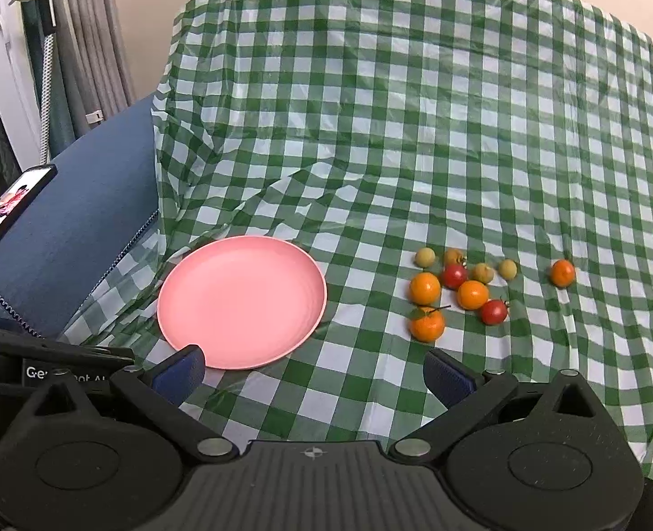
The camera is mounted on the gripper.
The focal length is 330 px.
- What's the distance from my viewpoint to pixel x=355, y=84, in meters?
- Approximately 0.567 meters.
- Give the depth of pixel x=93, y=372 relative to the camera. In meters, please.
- Approximately 0.115 meters.
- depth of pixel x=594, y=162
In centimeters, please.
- Approximately 47.5 centimeters.
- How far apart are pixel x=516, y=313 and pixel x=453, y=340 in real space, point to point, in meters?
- Approximately 0.099 meters.
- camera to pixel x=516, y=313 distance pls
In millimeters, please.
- Approximately 371 millimeters.
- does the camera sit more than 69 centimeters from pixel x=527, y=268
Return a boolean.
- False
